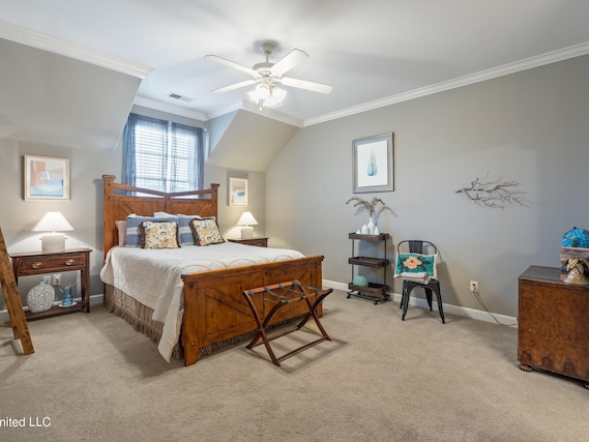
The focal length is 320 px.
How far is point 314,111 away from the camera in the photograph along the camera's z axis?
16.1ft

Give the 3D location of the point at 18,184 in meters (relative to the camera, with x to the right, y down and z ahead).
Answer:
(-3.02, -0.40, 3.52)

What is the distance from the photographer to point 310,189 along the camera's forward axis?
5311mm

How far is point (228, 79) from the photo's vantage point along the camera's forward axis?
12.3 feet

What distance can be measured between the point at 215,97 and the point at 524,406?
4.42m

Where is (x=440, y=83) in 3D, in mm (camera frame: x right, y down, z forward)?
(1715, -1617, 3827)

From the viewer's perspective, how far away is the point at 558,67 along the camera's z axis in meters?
3.14

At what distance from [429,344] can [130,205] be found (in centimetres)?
386

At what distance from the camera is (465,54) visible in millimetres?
3135

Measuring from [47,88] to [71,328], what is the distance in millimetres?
2432

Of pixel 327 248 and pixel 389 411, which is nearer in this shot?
pixel 389 411

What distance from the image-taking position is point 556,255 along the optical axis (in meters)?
3.14

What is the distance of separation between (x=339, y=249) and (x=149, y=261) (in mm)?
2830

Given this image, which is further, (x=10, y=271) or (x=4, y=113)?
(x=4, y=113)

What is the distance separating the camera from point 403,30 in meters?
2.71

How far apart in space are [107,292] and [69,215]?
40.4 inches

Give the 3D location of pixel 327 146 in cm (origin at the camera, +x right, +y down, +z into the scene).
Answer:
(52, -116, 508)

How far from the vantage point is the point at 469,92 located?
3.69m

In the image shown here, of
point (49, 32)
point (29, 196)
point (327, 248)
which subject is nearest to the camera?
point (49, 32)

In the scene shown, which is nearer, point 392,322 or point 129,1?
point 129,1

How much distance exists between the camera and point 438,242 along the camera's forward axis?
3.94 metres

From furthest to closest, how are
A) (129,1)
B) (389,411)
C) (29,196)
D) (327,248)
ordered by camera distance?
1. (327,248)
2. (29,196)
3. (129,1)
4. (389,411)

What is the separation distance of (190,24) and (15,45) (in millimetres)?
1645
